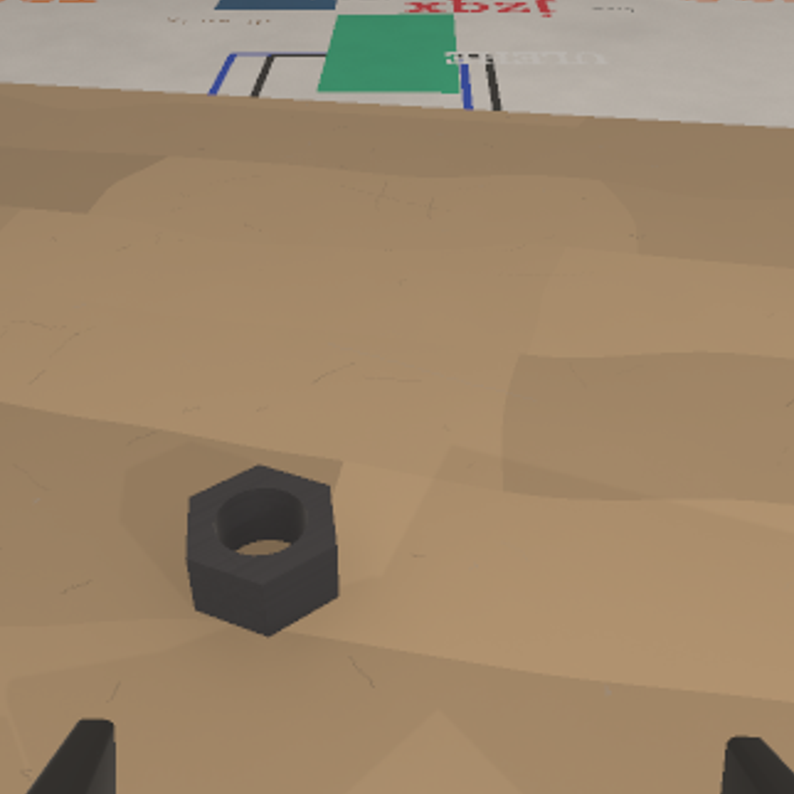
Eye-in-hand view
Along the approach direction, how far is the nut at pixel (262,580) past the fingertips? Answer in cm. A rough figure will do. About 5 cm
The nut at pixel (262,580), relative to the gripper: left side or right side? Left
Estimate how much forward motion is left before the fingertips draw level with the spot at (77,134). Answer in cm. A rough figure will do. About 26 cm
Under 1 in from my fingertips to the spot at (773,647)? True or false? False
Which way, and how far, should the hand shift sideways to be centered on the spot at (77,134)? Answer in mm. Left by 109 mm
